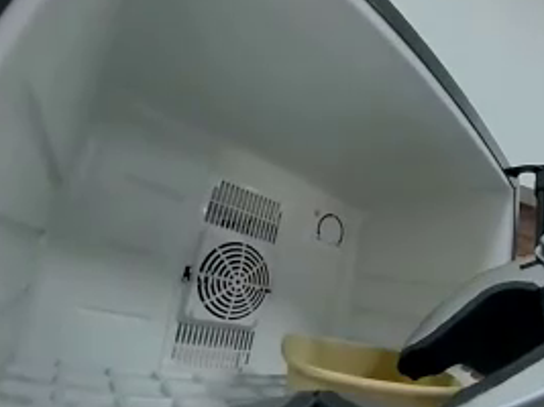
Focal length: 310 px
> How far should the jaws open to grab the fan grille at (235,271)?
0.078 m
